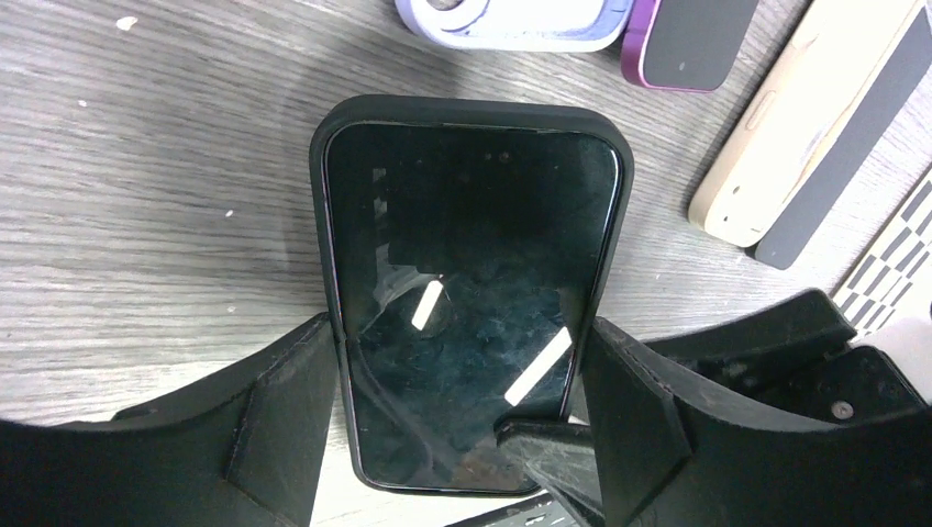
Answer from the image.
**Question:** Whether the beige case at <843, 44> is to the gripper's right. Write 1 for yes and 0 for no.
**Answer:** 1

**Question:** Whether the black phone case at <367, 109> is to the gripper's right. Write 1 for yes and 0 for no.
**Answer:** 0

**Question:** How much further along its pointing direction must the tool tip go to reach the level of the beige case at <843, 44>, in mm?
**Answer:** Approx. 138 millimetres

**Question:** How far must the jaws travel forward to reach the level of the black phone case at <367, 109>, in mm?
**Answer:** Approx. 9 millimetres

